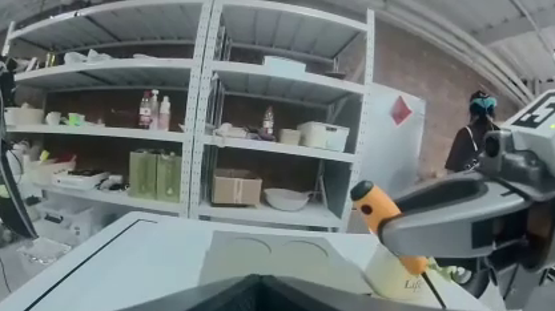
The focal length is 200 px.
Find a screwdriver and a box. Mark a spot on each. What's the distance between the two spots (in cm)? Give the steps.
Screwdriver: pixel (375, 205), depth ≈ 13.2 cm
Box: pixel (233, 186), depth ≈ 114.9 cm
Gap in the image plane ≈ 20.1 cm
Depth gap = 114.9 − 13.2 = 101.7 cm
Total distance = √(gap in the image plane² + depth gap²) = √(20.1² + 101.7²) = 103.7 cm
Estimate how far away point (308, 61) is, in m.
1.605
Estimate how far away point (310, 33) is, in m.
1.217
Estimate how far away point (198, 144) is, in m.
1.098
